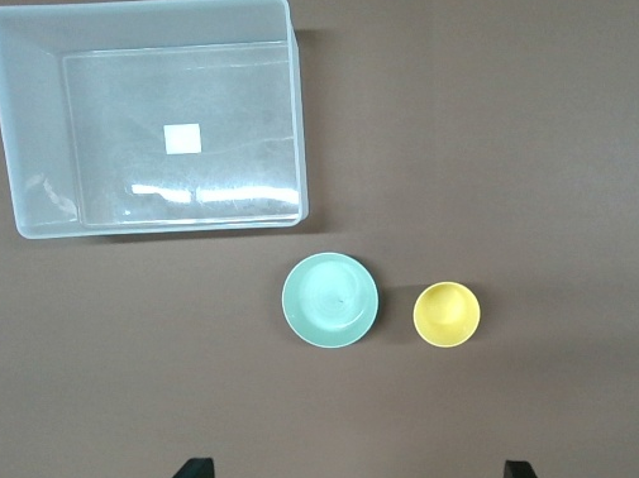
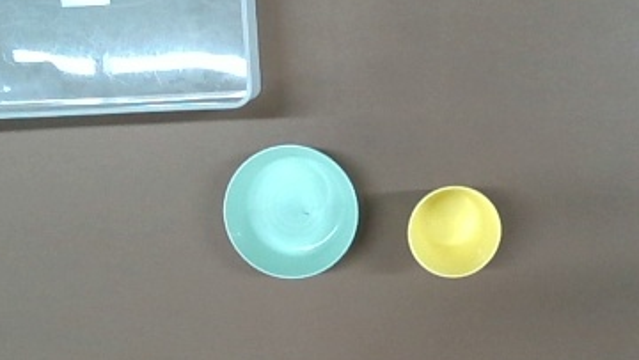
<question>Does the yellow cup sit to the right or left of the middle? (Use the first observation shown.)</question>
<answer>right</answer>
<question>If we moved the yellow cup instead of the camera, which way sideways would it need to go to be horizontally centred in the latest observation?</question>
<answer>left</answer>
